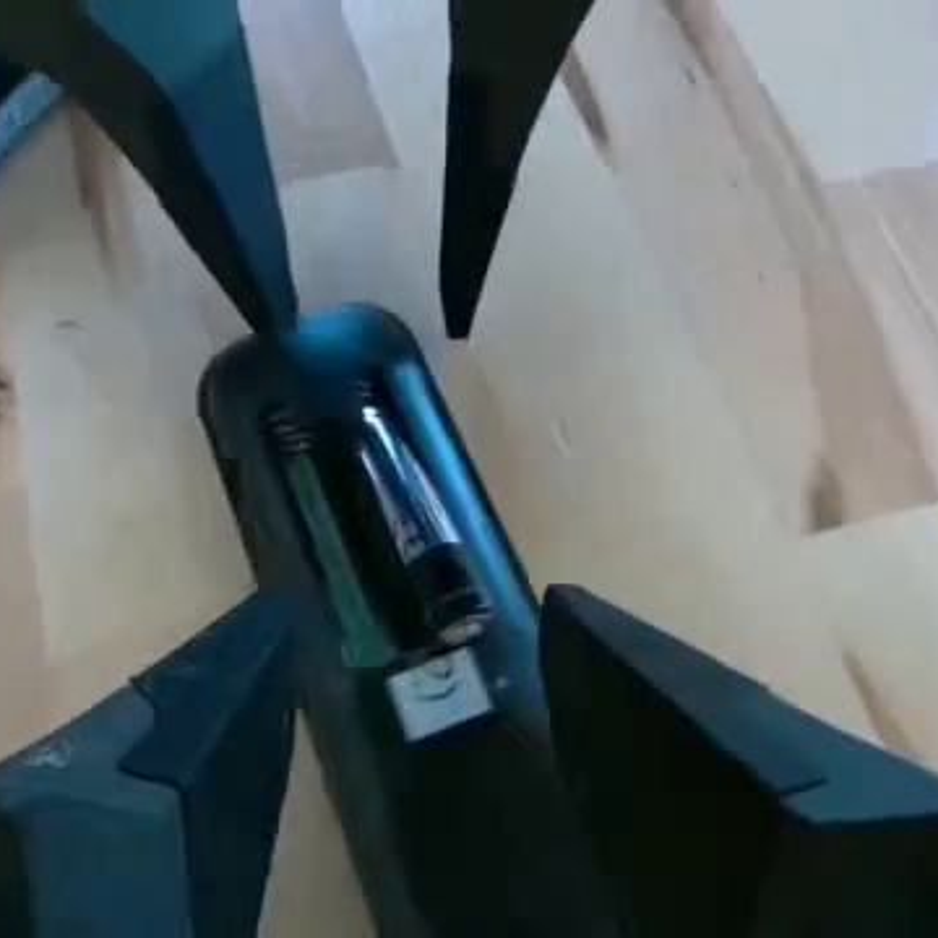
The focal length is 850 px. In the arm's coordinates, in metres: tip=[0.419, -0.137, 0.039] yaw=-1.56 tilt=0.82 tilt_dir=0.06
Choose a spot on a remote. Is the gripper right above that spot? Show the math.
Remote: at (368, 564)
Going straight down, the gripper lands at: (424, 658)
Error right in the picture ≈ -0.008 m
Error up in the picture ≈ 0.015 m
Picture right, in the arm's axes = (cos(yaw), sin(yaw)) = (cos(-1.56), sin(-1.56)) = (0.011, -1.000)
Picture up, in the arm's axes = (-sin(yaw), cos(yaw)) = (1.000, 0.011)
Move = error right * picture right + error up * picture up = -0.008 * (0.011, -1.000) + 0.015 * (1.000, 0.011) = (0.015, 0.008) m
Target = tip + move = (0.419, -0.137) + (0.015, 0.008) = (0.434, -0.129) m
Length of the move = sqrt(0.015^2 + 0.008^2) = 0.017 m
Lined up (within 0.02 m)? 0.017 < 0.02, so yes
